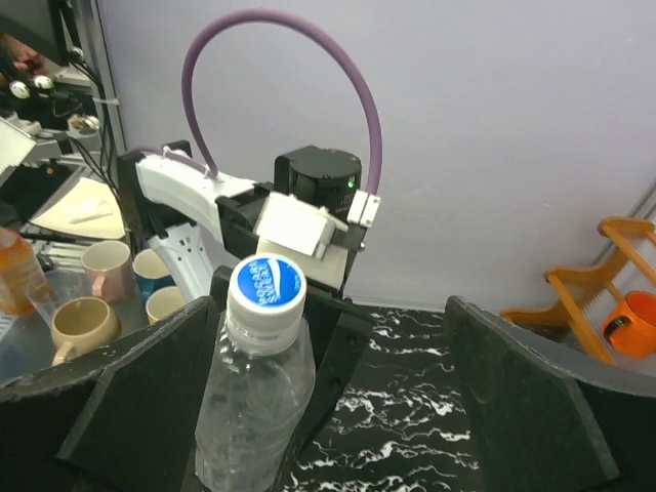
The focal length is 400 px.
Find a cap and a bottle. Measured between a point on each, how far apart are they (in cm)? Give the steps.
Cap: at (268, 289), depth ≈ 15.2 cm
Bottle: at (18, 263), depth ≈ 69.1 cm
Gap across the image ≈ 52.1 cm
Depth gap = 69.1 − 15.2 = 53.9 cm
Distance = √(gap across the image² + depth gap²) = √(52.1² + 53.9²) = 75.0 cm
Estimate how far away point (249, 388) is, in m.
0.175
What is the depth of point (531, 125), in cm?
70.2
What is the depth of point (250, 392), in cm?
17.6
